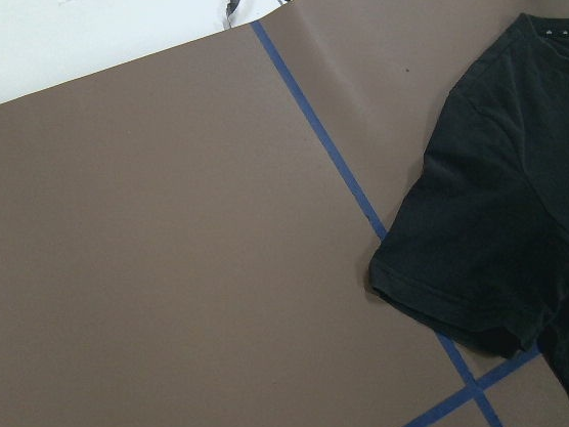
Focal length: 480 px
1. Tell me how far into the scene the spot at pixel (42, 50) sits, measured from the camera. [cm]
55.8 cm.
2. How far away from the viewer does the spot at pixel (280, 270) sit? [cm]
40.3 cm.
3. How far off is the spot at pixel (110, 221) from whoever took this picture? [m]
0.399 m.
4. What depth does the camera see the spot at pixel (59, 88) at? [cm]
43.4 cm.
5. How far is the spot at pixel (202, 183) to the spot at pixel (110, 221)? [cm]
8.4 cm.
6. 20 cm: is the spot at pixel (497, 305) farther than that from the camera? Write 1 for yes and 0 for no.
1
